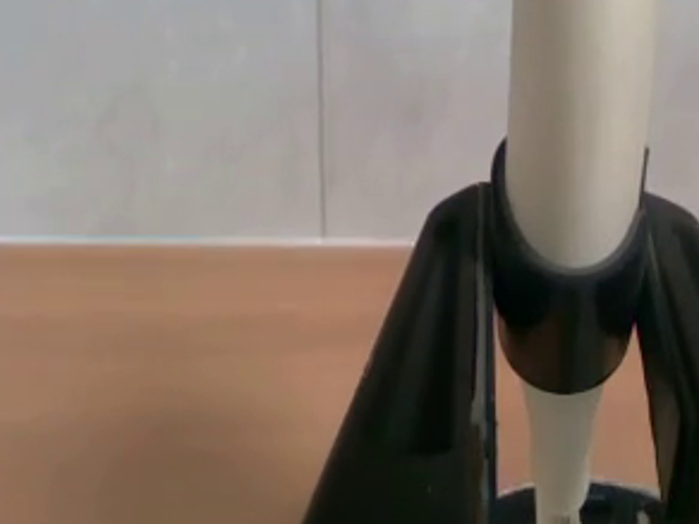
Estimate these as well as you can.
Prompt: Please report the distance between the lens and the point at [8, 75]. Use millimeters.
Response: Approximately 690mm.

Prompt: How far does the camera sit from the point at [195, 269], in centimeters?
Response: It's about 70cm away.

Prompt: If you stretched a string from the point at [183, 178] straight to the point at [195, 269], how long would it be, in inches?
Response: Approximately 4in.

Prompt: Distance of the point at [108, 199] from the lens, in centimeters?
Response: The point at [108, 199] sits about 76cm away.

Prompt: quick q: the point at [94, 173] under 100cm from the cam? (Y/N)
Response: Y.

